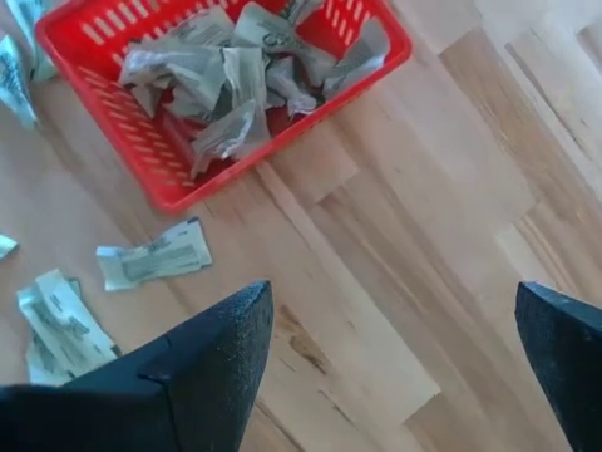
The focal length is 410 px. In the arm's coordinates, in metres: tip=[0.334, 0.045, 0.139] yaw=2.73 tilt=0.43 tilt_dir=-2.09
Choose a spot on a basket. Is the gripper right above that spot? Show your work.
Basket: at (223, 68)
Going straight down, the gripper lands at: (366, 271)
Offset right in the picture ≈ -0.082 m
Offset up in the picture ≈ 0.115 m
Picture right, in the arm's axes = (cos(yaw), sin(yaw)) = (cos(2.73), sin(2.73)) = (-0.916, 0.400)
Picture up, in the arm's axes = (-sin(yaw), cos(yaw)) = (-0.400, -0.916)
Move = offset right × picture right + offset up × picture up = -0.082 × (-0.916, 0.400) + 0.115 × (-0.400, -0.916) = (0.029, -0.138) m
Goal = tip + move = (0.334, 0.045) + (0.029, -0.138) = (0.363, -0.093) m
Length of the move = √(0.029² + (-0.138)²) = 0.141 m
Lined up (within 0.02 m)? 0.141 ≥ 0.02, so no
